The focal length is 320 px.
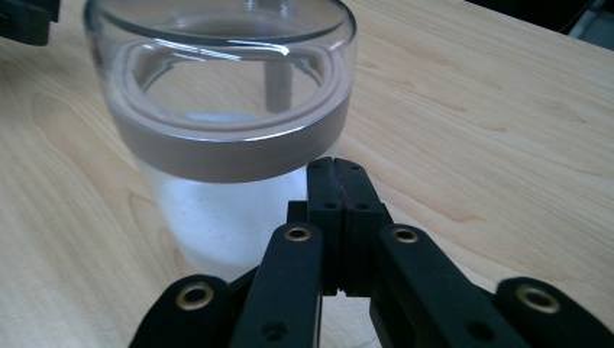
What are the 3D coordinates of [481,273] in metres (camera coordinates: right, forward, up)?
(0.090, 0.160, -0.051)

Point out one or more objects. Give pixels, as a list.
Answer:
- jar (217,123)

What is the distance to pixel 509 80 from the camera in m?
0.29

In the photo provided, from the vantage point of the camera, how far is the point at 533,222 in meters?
0.18

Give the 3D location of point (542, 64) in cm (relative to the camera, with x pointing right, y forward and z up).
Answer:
(23.7, 31.3, 11.0)

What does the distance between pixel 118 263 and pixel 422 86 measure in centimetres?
25.3

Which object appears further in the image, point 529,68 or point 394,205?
point 529,68

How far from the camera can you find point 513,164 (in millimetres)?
215

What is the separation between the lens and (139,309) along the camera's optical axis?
0.14 m

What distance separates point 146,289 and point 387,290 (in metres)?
0.12

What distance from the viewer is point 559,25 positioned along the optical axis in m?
1.24

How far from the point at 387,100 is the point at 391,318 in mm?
209

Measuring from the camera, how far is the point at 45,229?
15.7 centimetres

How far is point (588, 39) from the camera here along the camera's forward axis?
1190 mm

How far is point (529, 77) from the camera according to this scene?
29.6cm

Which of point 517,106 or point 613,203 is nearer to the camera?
point 613,203

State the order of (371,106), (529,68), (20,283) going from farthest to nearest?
(529,68), (371,106), (20,283)

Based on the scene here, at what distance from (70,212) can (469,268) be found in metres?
0.21
